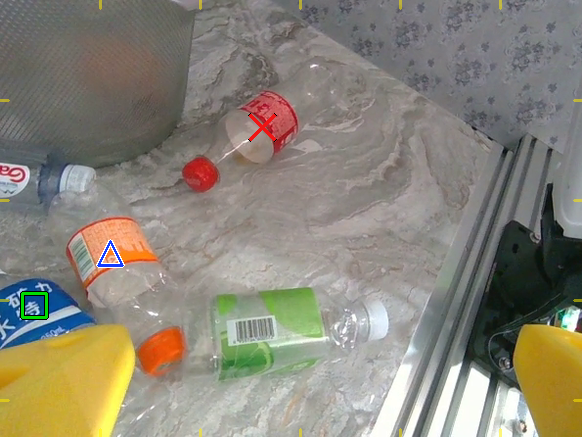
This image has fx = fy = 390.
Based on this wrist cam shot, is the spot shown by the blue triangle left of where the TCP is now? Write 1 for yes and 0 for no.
1
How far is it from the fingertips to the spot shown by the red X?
307 millimetres.
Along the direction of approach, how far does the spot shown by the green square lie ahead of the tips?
109 millimetres.
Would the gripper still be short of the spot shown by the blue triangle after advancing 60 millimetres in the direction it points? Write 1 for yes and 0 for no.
1
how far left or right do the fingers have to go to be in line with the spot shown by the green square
Left: 173 millimetres.
